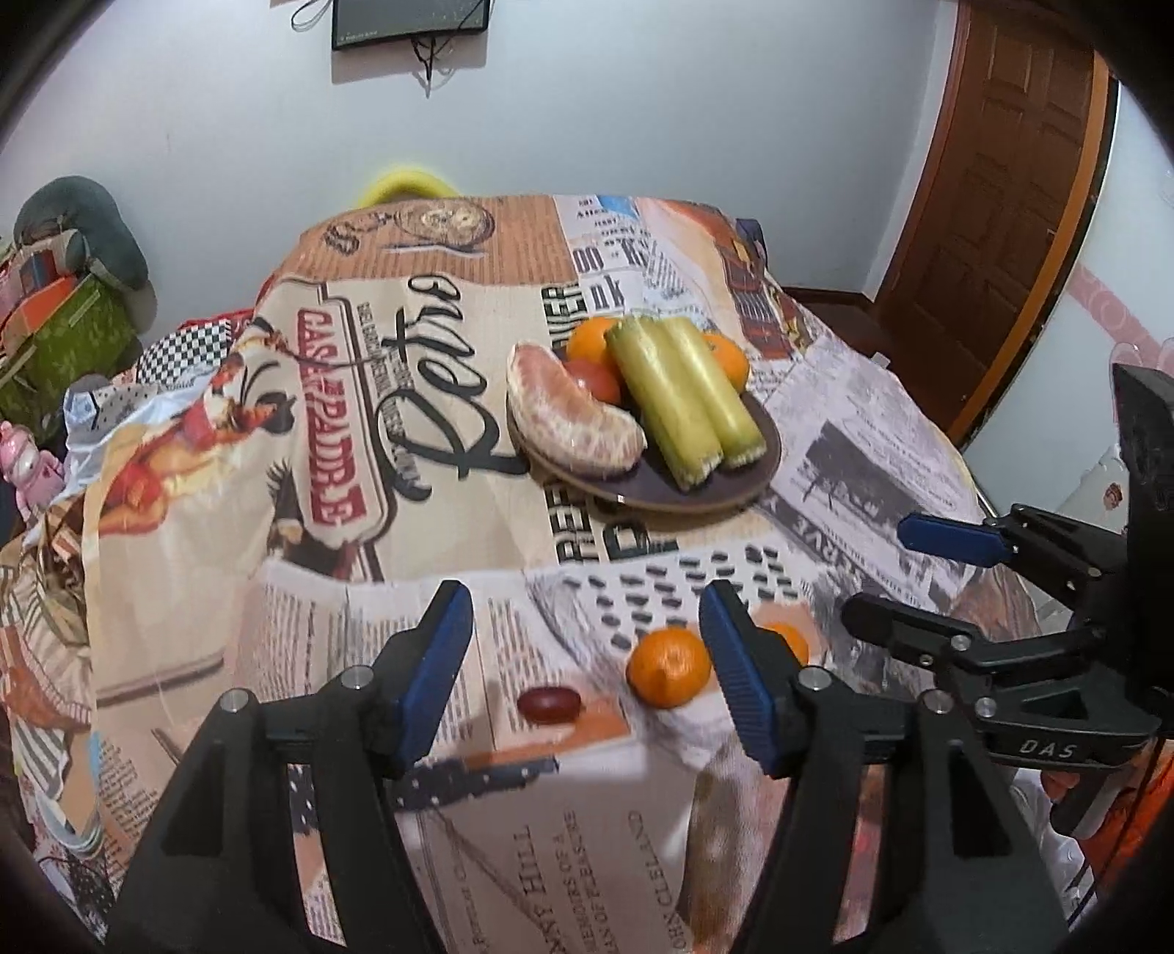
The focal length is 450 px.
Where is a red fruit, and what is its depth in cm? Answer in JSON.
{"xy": [593, 376], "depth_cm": 28.0}
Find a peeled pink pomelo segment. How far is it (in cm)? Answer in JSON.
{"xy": [585, 435], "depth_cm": 25.1}
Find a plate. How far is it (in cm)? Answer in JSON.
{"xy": [646, 488], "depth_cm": 25.6}
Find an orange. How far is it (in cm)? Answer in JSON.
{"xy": [670, 667], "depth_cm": 17.9}
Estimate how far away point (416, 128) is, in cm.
88.2
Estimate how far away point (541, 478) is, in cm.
27.8
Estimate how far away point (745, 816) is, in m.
0.146
